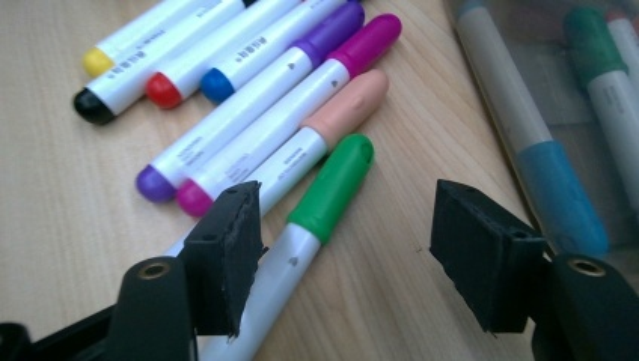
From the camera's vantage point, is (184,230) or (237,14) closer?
(184,230)

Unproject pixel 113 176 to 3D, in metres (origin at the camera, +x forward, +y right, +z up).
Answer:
(0.131, -0.082, 0.002)

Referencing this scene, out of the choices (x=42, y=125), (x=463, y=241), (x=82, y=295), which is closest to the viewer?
(x=463, y=241)

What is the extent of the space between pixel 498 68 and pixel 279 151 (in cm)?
11.0

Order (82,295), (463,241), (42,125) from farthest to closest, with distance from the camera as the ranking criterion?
1. (42,125)
2. (82,295)
3. (463,241)

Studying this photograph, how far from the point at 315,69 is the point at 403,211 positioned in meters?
0.074

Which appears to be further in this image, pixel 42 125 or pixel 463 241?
pixel 42 125

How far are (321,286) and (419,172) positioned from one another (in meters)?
0.065

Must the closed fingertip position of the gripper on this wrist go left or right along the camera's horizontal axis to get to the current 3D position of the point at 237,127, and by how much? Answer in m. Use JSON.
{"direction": "left", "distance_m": 0.041}

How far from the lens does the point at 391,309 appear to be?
11.9 cm

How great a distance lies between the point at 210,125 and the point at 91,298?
0.242 feet

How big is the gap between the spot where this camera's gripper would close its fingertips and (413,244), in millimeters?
37

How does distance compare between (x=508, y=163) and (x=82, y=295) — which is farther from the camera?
(x=508, y=163)

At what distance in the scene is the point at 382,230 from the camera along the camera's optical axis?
13.1cm

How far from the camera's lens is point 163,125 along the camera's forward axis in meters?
0.142

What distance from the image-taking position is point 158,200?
0.396 ft

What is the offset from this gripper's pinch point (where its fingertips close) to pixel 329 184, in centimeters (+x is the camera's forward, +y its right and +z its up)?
(0.8, -0.5, 0.7)

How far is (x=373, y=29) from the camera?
156 millimetres

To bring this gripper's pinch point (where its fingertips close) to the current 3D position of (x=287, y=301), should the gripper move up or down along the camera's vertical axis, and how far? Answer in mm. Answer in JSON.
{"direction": "down", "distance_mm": 32}

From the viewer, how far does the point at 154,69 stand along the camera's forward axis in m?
0.139

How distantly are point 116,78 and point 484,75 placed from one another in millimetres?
165

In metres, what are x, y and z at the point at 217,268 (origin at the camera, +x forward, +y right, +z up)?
(0.067, -0.021, -0.018)

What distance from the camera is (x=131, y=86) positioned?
13.6cm

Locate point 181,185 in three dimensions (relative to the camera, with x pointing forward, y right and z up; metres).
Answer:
(0.119, -0.050, -0.001)

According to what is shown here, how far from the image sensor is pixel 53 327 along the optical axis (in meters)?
0.107

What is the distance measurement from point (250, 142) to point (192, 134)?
0.074 ft

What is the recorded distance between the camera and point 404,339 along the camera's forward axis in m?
0.115
